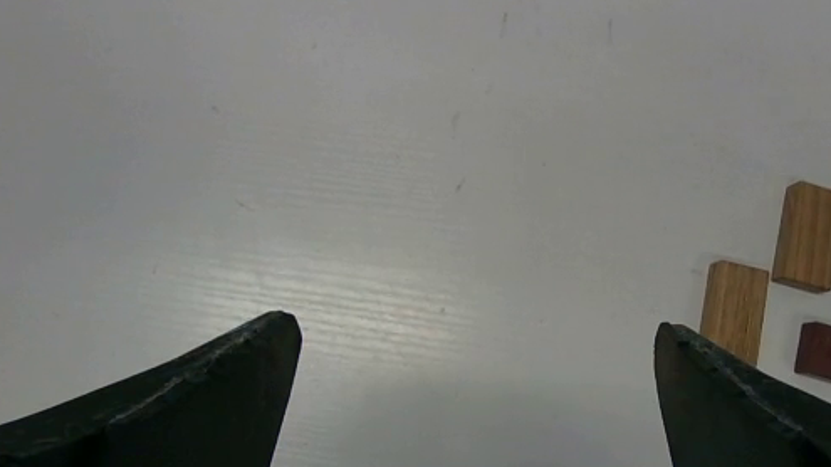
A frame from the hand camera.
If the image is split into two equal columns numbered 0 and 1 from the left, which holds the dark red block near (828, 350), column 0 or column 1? column 1
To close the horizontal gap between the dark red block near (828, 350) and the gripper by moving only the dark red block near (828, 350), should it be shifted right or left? left
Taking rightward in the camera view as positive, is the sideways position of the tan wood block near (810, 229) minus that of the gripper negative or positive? positive
